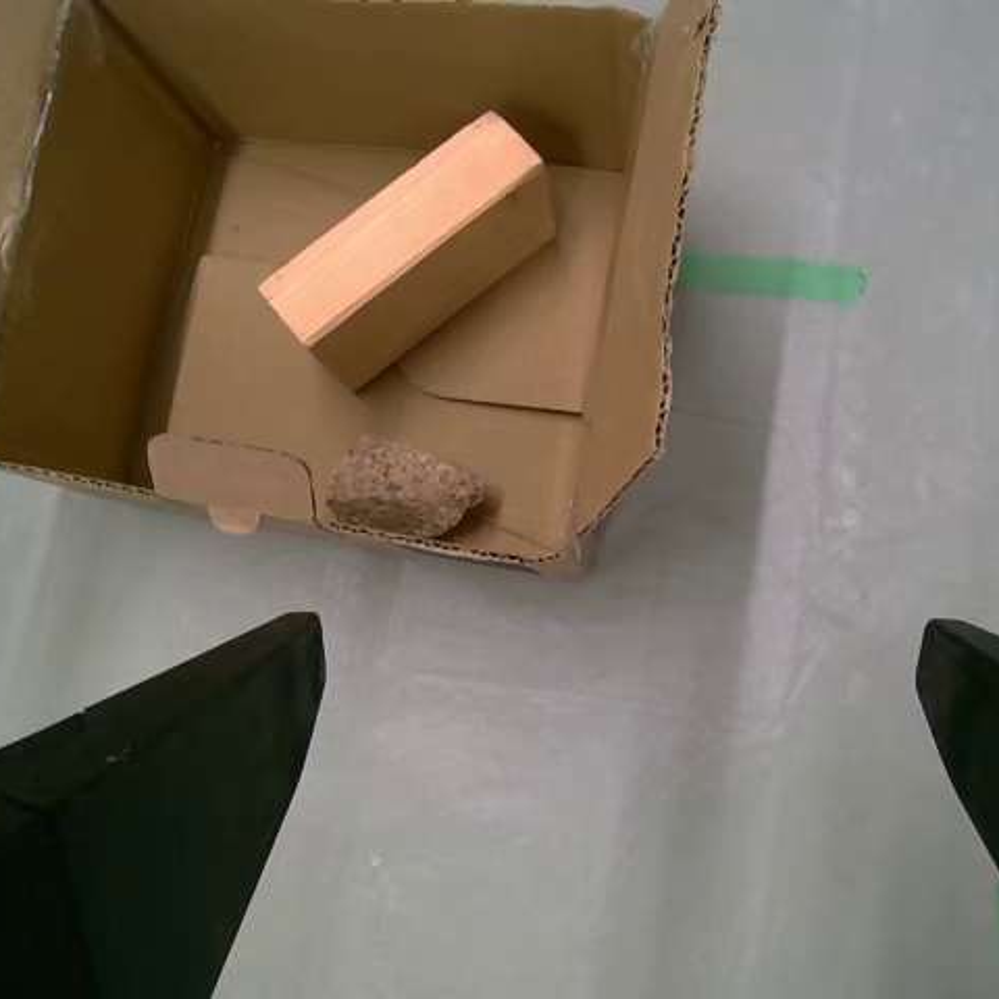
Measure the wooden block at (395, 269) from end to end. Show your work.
True size: about 12.4 cm
Endpoints: (302, 342), (539, 158)
Size in pixels = sqrt((539 - 302)^2 + (342 - 158)^2) = 300 px
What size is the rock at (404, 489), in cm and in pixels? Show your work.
True size: about 6.4 cm
Endpoints: (334, 475), (474, 504)
Size in pixels = sqrt((474 - 334)^2 + (504 - 475)^2) = 143 px
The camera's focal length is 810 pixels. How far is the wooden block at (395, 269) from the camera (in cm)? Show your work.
Depth = focal length * true size / size in pixels = 810 * 12.4 / 300 = 33.5 cm
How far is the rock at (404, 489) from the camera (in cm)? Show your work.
Depth = focal length * true size / size in pixels = 810 * 6.4 / 143 = 36.3 cm
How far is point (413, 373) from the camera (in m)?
0.39
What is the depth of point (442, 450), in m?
0.38
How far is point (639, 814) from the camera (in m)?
0.35
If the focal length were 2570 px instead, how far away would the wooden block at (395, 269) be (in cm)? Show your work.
Depth = focal length * true size / size in pixels = 2570 * 12.4 / 300 = 106.2 cm
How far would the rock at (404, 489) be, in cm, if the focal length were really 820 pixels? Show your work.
Depth = focal length * true size / size in pixels = 820 * 6.4 / 143 = 36.7 cm
